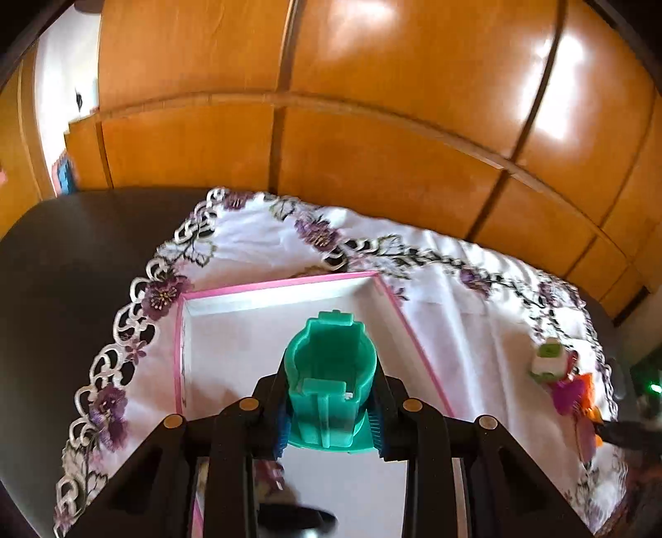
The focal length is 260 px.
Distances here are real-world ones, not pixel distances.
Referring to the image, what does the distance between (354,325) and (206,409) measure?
141 millimetres

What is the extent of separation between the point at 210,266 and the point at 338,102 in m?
0.277

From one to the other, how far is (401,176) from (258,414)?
39.3cm

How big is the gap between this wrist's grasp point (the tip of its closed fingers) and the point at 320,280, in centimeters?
11.1

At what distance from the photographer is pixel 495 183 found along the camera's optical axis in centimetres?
34.8

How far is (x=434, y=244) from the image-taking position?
35.9 centimetres

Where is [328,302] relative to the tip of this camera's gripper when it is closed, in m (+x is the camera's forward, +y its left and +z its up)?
(0.114, 0.000, 0.022)

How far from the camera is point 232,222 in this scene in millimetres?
308

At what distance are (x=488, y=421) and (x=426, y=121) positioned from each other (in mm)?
379

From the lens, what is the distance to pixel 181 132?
308mm

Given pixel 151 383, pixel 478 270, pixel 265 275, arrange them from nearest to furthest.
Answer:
pixel 151 383 < pixel 265 275 < pixel 478 270

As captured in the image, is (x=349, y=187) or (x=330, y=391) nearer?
(x=330, y=391)

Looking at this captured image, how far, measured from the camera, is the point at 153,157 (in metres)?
0.334

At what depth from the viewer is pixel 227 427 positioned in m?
0.063

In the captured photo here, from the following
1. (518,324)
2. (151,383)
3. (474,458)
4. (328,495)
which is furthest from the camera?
(518,324)

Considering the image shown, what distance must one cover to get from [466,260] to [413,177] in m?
0.157

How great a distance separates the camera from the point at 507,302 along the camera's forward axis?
31.7 centimetres

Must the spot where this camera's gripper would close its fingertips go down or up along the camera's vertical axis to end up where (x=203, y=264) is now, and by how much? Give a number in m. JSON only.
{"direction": "up", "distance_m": 0.061}

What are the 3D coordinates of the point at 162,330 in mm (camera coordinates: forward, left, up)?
(197, 153, -38)

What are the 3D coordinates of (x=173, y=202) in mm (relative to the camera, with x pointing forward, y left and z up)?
(334, 249, 139)

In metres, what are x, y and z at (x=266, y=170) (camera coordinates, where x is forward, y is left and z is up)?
(0.371, 0.101, 0.192)

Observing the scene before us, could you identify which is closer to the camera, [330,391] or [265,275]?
[330,391]

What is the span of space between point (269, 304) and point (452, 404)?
196mm

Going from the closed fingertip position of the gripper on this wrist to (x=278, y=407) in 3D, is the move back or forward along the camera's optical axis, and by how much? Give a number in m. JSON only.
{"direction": "back", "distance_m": 0.054}

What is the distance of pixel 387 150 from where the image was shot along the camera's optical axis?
1.102 feet

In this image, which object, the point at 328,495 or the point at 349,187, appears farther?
the point at 349,187

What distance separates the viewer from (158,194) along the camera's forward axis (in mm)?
349
